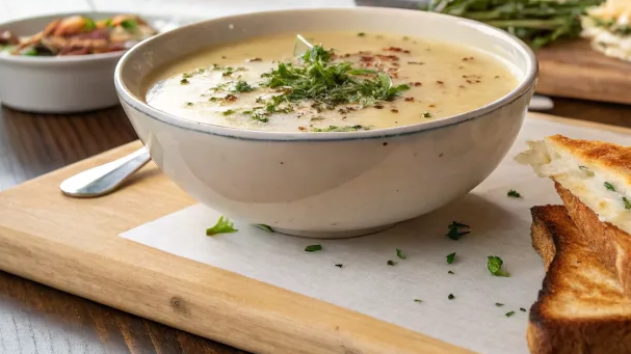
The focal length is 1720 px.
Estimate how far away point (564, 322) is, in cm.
61.6
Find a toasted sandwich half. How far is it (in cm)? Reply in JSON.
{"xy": [621, 332], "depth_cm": 62.0}
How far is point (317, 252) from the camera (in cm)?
68.3
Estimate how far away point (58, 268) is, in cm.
67.9
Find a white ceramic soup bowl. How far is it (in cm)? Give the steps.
Pixel: (330, 161)
Endpoints: (138, 134), (520, 127)
Span in pixels = sqrt((520 - 138)**2 + (134 - 127)**2) = 382 px
Real span ~ 14.7 cm
Distance = focal length * real span / span in pixels = 1720 * 14.7 / 382 = 66.2 cm
